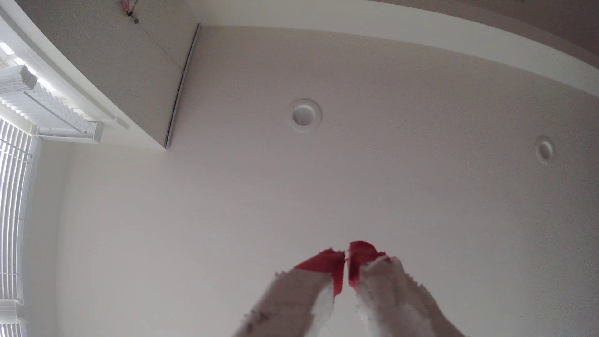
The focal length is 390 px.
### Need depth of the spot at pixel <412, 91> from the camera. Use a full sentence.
The distance from the camera to the spot at pixel <412, 91> is 6.0 ft.

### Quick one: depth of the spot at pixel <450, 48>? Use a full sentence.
Along the camera's viewing axis, the spot at pixel <450, 48> is 6.2 ft out.

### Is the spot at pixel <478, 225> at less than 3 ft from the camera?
No.

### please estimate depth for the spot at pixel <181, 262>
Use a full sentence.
The distance between the lens and the spot at pixel <181, 262> is 5.5 ft.

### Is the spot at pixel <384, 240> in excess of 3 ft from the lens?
Yes.

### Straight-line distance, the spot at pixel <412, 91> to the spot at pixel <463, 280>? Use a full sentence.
Between the spot at pixel <412, 91> and the spot at pixel <463, 280>, the distance is 3.1 ft.

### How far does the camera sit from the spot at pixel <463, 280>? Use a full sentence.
The spot at pixel <463, 280> has a depth from the camera of 5.4 ft.

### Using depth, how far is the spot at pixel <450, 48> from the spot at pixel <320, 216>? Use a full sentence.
The estimated distance from the spot at pixel <320, 216> to the spot at pixel <450, 48> is 3.7 ft.

